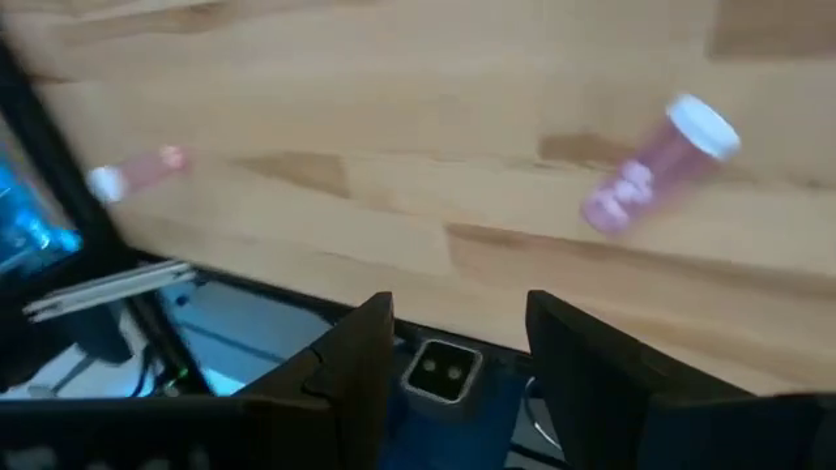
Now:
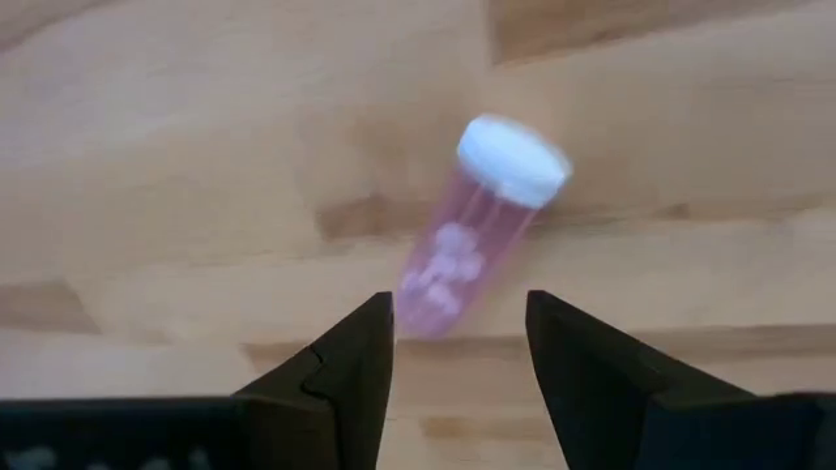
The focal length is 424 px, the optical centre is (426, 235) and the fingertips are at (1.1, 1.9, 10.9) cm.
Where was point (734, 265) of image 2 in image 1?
out of view
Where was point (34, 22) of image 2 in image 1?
out of view
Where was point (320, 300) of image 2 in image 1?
[518, 200]
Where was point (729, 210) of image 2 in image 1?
out of view
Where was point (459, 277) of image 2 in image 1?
[632, 201]
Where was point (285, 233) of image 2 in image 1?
[510, 148]
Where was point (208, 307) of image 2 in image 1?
[433, 192]
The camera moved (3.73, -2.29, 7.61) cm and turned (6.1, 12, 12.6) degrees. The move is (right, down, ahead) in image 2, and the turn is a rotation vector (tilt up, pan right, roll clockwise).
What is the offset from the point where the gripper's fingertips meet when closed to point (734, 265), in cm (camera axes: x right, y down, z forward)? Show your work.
Match in image 1: out of view, so can't triangulate
Depth by eye: about 11.6 cm
Right of the camera: about 8.6 cm
Down from the camera: about 0.8 cm
Offset = (right, down, depth) - fingertips = (8.6, 0.8, 11.6) - (1.1, 1.9, 10.9) = (7.5, -1.1, 0.7) cm
Would closing now pinch that exact spot? no
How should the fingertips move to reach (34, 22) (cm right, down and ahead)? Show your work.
Match in image 1: out of view, so can't triangulate
Depth by eye: about 12.0 cm
Right of the camera = (x - centre x) * depth / focal length = (34 - 426) * 12.0 / 424 = -11.1 cm
Down from the camera = (y - centre y) * depth / focal length = (22 - 235) * 12.0 / 424 = -6.0 cm
Offset = (right, down, depth) - fingertips = (-11.1, -6.0, 12.0) - (1.1, 1.9, 10.9) = (-12.2, -7.9, 1.1) cm
Would closing now pinch that exact spot? no
